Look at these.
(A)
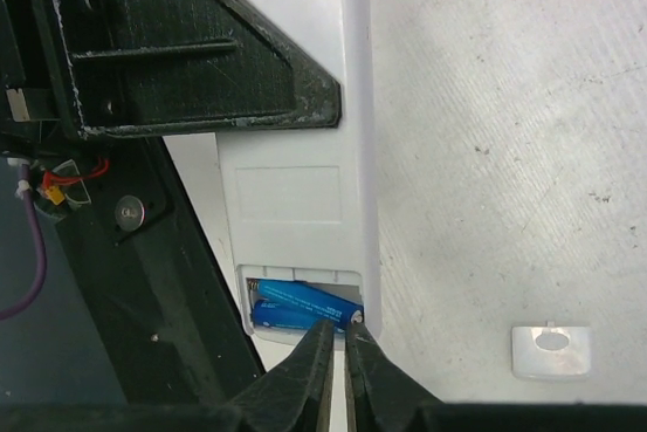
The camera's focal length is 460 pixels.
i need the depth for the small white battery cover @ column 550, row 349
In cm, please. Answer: 29.6cm
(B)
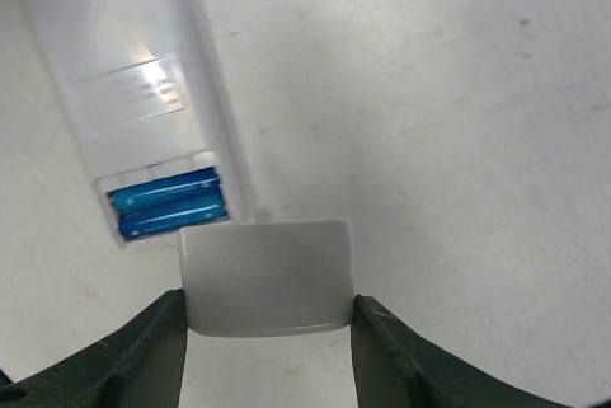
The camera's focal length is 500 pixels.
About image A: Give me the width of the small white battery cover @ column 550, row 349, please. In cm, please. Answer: 4.7cm
